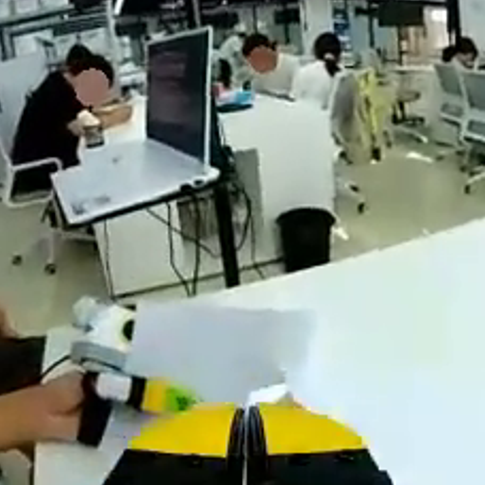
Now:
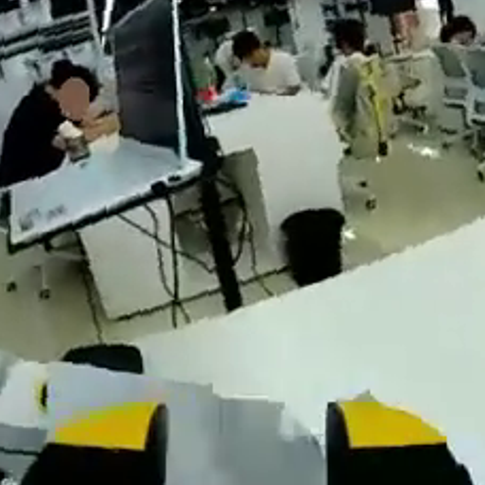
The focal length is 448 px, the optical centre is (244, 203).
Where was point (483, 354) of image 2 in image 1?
[419, 329]
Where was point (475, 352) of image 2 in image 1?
[413, 327]
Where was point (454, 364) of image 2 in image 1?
[397, 334]
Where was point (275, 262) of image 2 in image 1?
[270, 253]
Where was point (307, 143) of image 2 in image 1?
[306, 148]
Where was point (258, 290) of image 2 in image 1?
[254, 275]
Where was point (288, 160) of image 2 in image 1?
[287, 162]
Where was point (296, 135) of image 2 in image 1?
[297, 140]
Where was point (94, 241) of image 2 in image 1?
[111, 224]
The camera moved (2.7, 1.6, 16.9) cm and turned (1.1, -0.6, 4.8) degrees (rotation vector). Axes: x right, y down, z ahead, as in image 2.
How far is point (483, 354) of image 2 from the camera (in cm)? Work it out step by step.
In image 1: (419, 329)
Lens distortion: too large to triangulate
Depth by eye ≈ 32.8 cm
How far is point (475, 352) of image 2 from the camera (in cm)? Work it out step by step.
In image 1: (413, 327)
Lens distortion: too large to triangulate
Depth by eye ≈ 33.4 cm
